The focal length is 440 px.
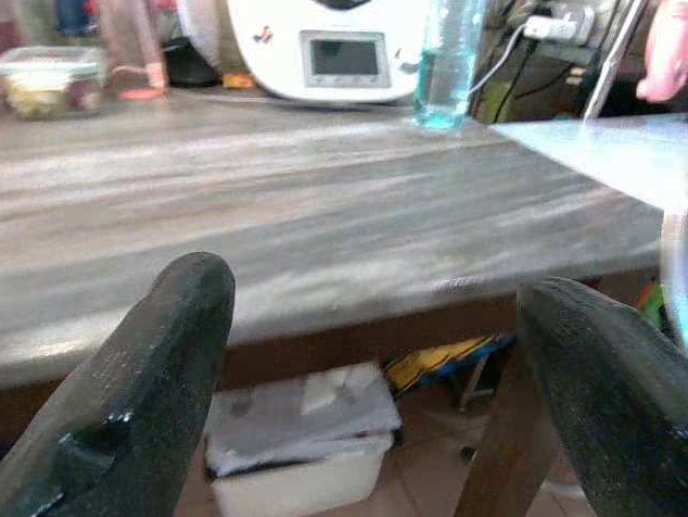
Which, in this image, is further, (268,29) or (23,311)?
(268,29)

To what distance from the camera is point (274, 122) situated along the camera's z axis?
0.540 meters

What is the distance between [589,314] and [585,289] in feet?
0.036

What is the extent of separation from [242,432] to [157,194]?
0.471m

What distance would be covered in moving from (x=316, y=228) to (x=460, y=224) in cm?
10.9

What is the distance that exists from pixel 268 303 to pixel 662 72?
620 millimetres

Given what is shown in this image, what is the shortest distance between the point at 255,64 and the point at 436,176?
0.988 ft

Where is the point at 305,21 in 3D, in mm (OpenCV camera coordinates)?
(-51, -315, 580)

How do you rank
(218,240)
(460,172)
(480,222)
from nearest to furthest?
(218,240)
(480,222)
(460,172)

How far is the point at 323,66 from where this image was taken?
57.6 cm

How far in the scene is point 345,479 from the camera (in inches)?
31.59

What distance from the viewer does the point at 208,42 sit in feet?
2.215

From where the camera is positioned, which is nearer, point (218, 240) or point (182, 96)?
point (218, 240)

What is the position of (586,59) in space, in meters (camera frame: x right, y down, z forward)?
(0.361, -0.296, 0.647)

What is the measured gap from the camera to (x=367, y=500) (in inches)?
33.59

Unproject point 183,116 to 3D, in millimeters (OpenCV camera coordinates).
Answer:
(-199, -175, 543)

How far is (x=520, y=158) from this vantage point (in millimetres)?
472

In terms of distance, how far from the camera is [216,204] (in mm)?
337

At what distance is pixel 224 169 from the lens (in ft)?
1.305

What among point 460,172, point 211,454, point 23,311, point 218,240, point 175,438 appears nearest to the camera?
point 175,438

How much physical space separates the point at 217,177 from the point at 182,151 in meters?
0.080

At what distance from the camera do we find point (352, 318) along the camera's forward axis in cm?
25.1

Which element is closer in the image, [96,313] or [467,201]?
[96,313]
